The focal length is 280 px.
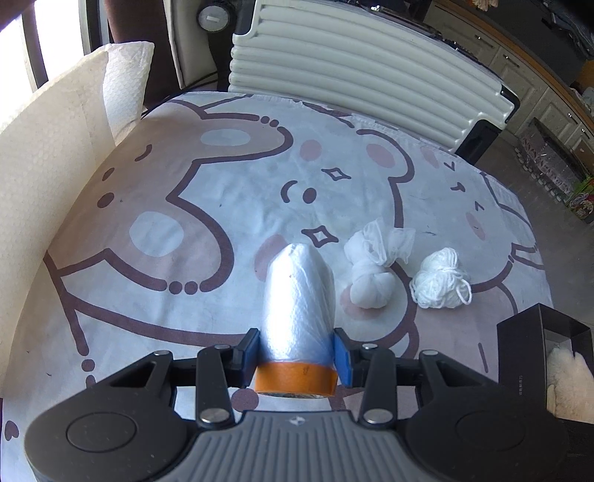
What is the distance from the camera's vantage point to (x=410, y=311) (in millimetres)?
256

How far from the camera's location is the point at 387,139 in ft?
1.253

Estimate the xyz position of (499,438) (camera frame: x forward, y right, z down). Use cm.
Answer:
(4.2, 4.8, 3.9)

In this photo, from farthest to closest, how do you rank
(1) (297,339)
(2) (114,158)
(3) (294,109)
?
(3) (294,109) → (2) (114,158) → (1) (297,339)

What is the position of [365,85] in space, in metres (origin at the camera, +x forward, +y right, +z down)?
(0.350, 0.109, -0.287)

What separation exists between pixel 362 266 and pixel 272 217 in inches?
4.06

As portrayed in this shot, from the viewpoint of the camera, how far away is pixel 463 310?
0.269m

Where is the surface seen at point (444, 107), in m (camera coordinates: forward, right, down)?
(0.349, 0.243, -0.268)

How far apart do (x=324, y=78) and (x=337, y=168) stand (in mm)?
166

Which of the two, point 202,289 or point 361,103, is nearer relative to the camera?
point 202,289

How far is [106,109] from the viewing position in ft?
0.865

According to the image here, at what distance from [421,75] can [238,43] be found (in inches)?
11.01

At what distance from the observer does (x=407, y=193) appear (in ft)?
1.114

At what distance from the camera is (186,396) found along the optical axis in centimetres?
18.8

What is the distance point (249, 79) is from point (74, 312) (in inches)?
16.01

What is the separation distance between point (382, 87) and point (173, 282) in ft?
1.314

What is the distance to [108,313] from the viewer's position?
20.5 centimetres

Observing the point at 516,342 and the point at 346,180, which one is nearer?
the point at 516,342

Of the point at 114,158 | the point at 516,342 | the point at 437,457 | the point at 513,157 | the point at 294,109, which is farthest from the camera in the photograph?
the point at 513,157

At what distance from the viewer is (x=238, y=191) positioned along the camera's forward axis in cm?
28.7

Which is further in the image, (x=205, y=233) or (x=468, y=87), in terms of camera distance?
(x=468, y=87)

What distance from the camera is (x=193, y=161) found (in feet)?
0.987

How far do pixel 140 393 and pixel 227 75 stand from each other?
0.506 m
